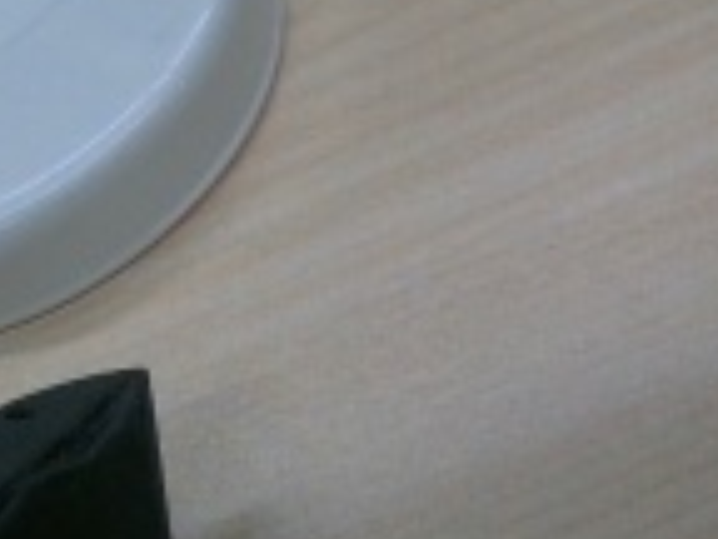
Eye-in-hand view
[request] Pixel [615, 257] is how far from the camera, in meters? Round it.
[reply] about 0.11 meters
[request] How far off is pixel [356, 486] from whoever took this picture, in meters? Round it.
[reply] about 0.11 meters
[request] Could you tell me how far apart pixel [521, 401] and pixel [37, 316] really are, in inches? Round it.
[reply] about 2 inches
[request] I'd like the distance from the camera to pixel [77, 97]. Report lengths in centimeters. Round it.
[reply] about 12 centimeters
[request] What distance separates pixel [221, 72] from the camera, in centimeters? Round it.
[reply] about 12 centimeters
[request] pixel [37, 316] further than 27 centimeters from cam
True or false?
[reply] false
